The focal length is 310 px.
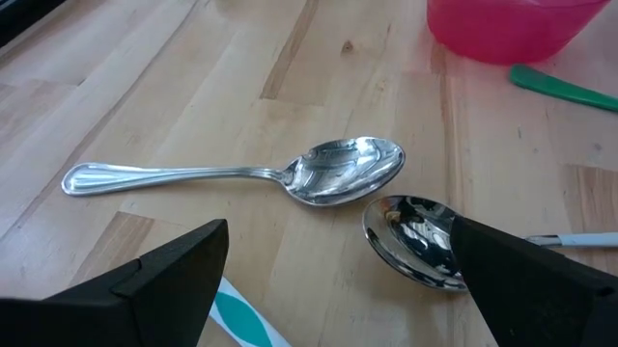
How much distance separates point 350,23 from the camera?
0.255m

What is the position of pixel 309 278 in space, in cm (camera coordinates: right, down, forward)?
(-0.1, 4.5, 14.0)

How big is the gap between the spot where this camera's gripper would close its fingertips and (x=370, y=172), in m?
0.047

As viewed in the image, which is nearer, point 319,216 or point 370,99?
point 319,216

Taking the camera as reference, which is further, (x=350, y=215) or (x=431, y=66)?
(x=431, y=66)

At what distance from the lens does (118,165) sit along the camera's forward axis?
7.12 inches

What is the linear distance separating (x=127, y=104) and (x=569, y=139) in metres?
0.276

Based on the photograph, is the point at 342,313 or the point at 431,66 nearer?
the point at 342,313

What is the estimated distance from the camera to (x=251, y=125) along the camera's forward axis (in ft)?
0.638

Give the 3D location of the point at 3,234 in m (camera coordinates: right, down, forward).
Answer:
(-0.157, 0.030, 0.158)

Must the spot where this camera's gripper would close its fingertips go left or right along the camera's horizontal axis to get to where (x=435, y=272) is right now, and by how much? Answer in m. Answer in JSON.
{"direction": "right", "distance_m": 0.040}

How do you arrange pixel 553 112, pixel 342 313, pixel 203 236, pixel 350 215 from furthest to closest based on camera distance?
1. pixel 553 112
2. pixel 350 215
3. pixel 342 313
4. pixel 203 236

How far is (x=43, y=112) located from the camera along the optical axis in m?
0.209

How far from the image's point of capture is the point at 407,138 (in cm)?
18.4

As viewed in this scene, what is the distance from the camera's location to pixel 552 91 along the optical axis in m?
0.198

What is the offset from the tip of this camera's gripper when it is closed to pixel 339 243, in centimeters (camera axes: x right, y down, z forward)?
(0.3, 1.3, 3.9)

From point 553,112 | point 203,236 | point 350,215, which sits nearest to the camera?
point 203,236

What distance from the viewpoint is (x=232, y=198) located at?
165 mm

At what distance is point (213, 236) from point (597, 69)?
268mm

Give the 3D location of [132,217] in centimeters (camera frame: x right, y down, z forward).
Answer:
(-9.2, 2.1, 16.1)

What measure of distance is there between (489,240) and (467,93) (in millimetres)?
146

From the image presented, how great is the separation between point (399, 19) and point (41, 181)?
0.273m

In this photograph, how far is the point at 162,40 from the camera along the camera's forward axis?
253 mm

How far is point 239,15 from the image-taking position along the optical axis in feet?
0.883

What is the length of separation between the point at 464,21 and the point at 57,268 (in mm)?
271

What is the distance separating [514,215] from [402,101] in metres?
0.093

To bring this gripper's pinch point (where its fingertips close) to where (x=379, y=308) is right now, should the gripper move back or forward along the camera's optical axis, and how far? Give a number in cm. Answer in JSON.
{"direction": "forward", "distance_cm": 2.2}
